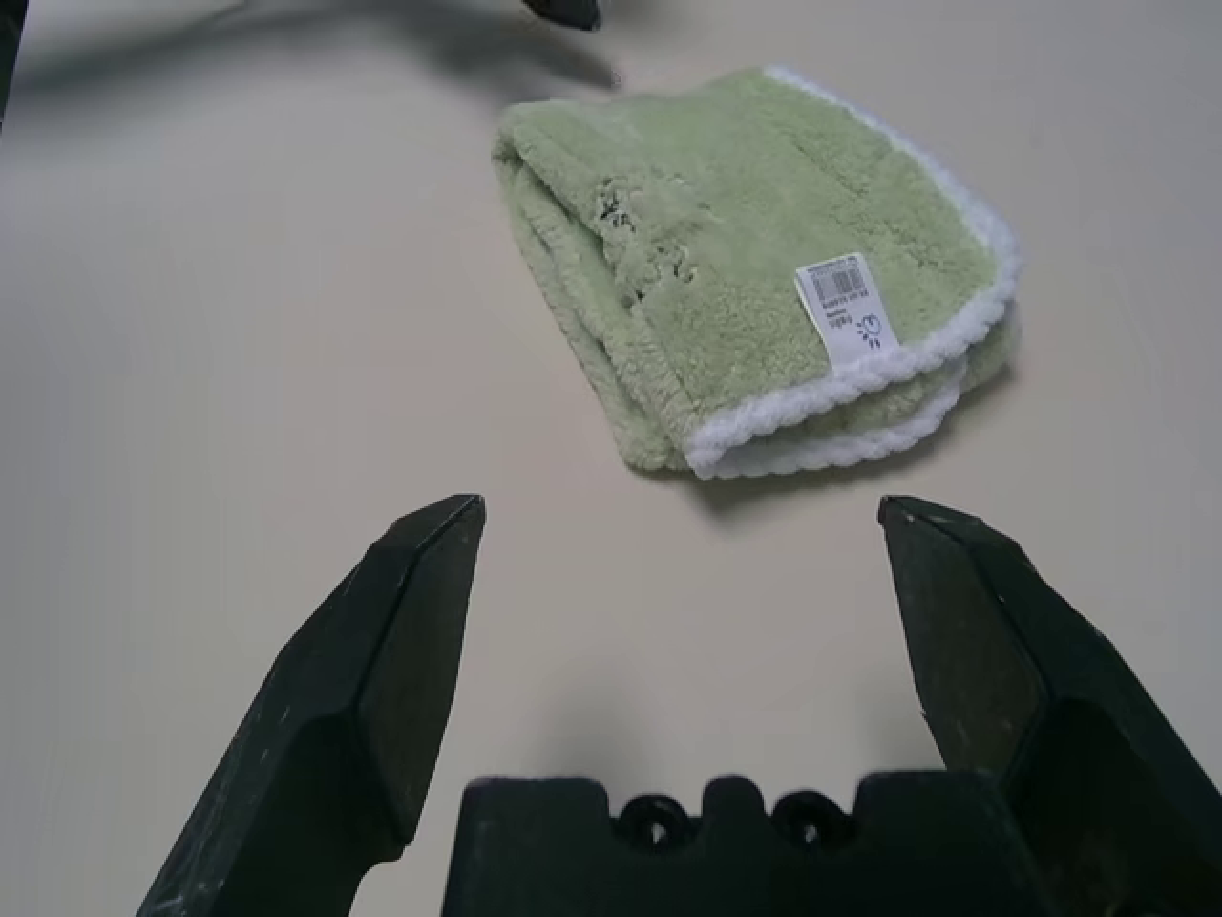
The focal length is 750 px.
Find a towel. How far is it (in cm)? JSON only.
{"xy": [778, 291], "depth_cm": 21.4}
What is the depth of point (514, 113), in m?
0.273
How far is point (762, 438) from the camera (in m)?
0.209
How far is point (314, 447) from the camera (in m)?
0.220
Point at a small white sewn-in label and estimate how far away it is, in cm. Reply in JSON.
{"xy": [842, 300], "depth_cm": 21.4}
